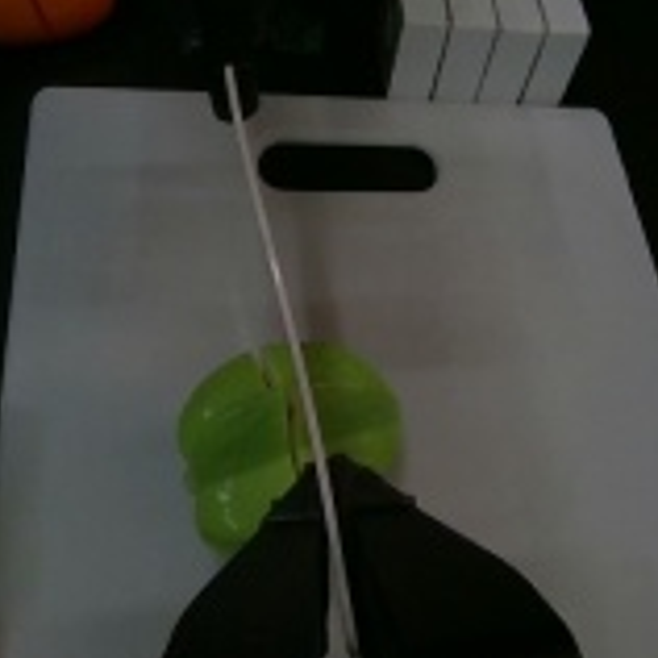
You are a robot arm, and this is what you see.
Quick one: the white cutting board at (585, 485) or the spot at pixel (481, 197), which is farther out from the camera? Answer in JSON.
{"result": "spot at pixel (481, 197)"}
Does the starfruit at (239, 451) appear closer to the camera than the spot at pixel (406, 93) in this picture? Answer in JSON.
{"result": true}
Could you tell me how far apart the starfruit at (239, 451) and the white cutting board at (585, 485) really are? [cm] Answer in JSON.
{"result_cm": 14.0}
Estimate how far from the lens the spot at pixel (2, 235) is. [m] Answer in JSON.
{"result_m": 0.261}
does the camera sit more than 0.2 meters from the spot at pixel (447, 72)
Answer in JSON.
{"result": true}
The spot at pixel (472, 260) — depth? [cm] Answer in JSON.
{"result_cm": 29.2}
